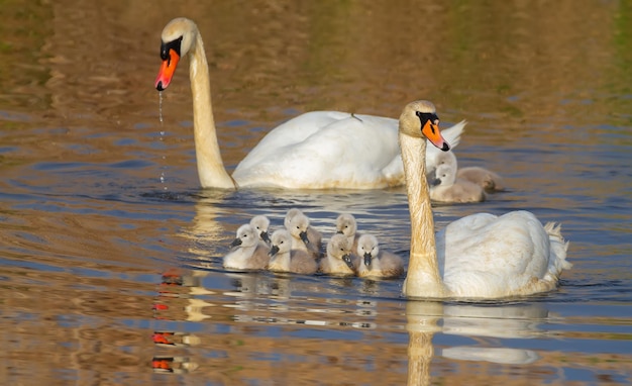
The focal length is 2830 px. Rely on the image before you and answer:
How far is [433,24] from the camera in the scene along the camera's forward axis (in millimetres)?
50156

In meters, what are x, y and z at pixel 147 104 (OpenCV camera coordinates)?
(-2.13, -1.12, 35.94)

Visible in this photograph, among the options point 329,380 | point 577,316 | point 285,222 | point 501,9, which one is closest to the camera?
point 329,380

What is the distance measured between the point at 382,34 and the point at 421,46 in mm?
2497

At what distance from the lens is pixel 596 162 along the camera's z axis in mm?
29078

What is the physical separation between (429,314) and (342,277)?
295 centimetres

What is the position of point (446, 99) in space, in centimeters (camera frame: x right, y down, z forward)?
(169, -121, 3662)

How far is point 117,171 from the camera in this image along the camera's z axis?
93.2 ft

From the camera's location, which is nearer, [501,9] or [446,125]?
[446,125]

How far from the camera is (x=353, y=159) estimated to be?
90.7ft

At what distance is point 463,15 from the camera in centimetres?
5262

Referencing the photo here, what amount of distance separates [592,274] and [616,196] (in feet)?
18.5

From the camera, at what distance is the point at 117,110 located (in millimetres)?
34719

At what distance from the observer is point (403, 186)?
28.6 meters

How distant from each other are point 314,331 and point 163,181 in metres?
11.4

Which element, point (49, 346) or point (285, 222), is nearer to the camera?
point (49, 346)

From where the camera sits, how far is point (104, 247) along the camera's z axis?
21.3 m

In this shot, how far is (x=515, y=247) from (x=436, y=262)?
0.84 meters

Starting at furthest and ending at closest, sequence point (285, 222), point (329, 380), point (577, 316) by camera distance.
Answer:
point (285, 222)
point (577, 316)
point (329, 380)

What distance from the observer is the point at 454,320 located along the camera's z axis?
17.3 meters

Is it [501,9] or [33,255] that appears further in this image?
[501,9]

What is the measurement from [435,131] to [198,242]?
4976 mm

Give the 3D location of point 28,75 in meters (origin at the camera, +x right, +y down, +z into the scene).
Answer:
(-3.94, -1.61, 38.91)
